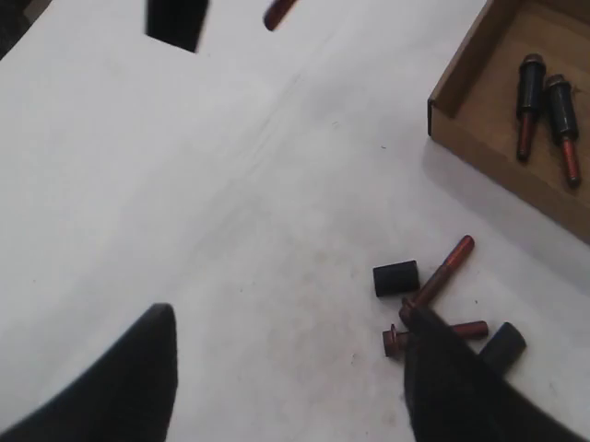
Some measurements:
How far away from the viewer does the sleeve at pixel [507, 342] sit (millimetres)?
275 millimetres

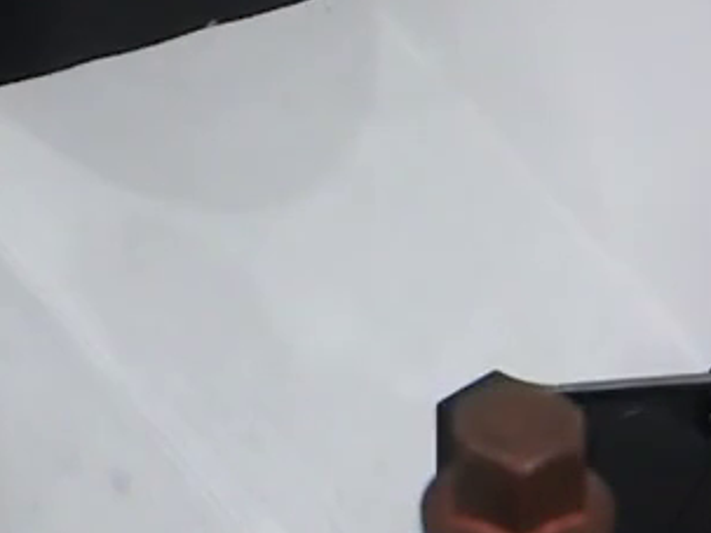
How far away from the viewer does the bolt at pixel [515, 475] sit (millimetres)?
98 millimetres

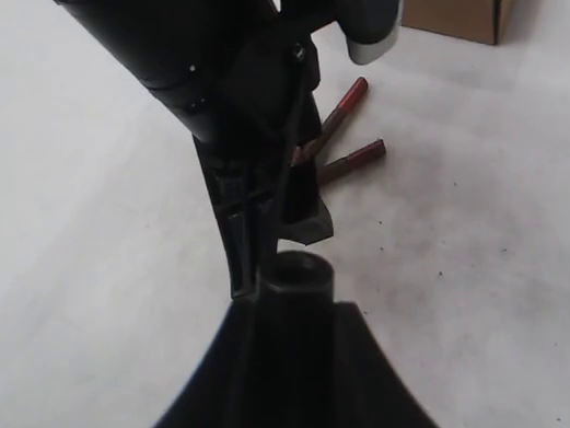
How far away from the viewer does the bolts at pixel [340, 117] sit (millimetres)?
347 millimetres

